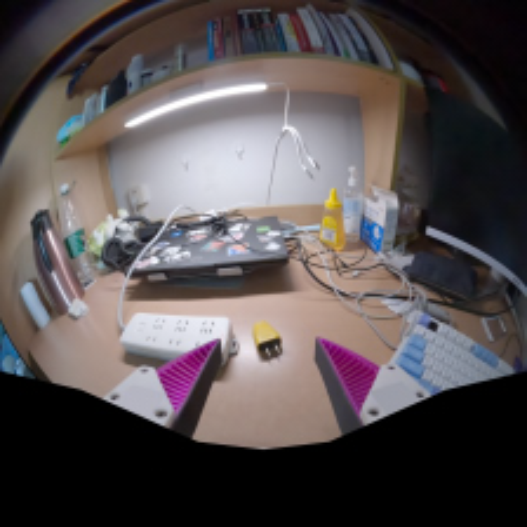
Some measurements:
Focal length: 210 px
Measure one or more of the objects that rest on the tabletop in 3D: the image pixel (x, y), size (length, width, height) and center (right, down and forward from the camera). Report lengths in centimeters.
- yellow plug adapter: [267, 342]; [4.6, 3.0, 2.1]; [0.3, 10.5, 26.9] cm

